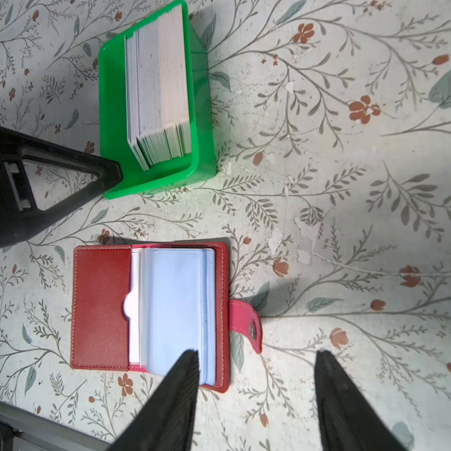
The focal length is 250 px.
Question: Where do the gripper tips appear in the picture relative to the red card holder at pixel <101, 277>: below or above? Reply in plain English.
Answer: The gripper tips appear below the red card holder at pixel <101, 277> in the picture.

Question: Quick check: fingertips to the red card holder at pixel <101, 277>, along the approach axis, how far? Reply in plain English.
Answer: 12.6 centimeters from the fingertips.

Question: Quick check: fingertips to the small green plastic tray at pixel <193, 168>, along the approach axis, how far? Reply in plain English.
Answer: 10.5 centimeters from the fingertips.

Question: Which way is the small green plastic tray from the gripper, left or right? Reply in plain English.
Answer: Pretty sure it's left.

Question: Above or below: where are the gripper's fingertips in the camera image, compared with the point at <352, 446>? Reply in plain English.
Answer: In the camera image, the gripper's fingertips are above the point at <352, 446>.

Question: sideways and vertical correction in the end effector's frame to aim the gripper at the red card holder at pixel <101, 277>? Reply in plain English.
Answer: It's 14.2 centimeters left and 6.2 centimeters down in the gripper's frame.

